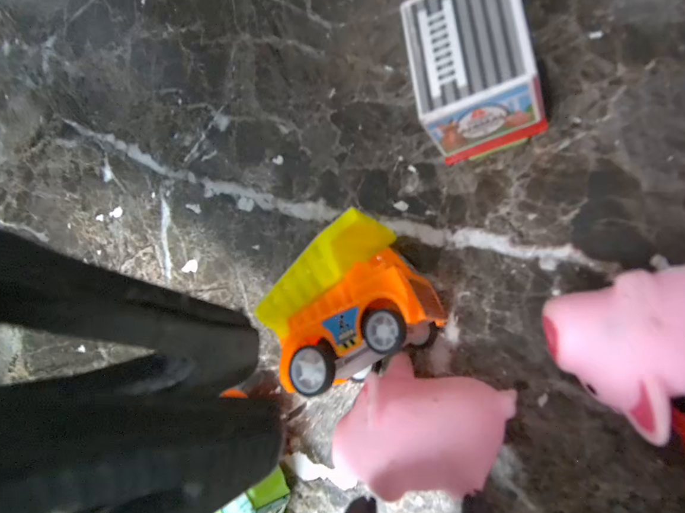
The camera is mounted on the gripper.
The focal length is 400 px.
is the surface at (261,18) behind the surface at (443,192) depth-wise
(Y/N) Y.
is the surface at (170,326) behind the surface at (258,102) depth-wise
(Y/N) N.
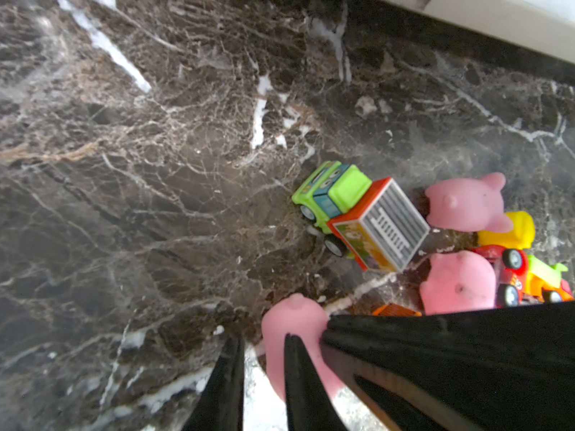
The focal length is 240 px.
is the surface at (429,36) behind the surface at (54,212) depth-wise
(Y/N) Y.
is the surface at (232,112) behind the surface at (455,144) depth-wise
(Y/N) N.
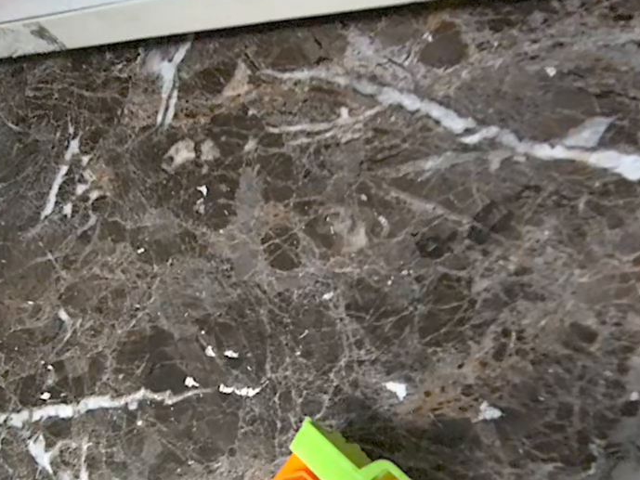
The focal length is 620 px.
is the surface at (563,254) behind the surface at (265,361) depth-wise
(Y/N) N.
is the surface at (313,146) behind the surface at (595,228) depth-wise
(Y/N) Y.
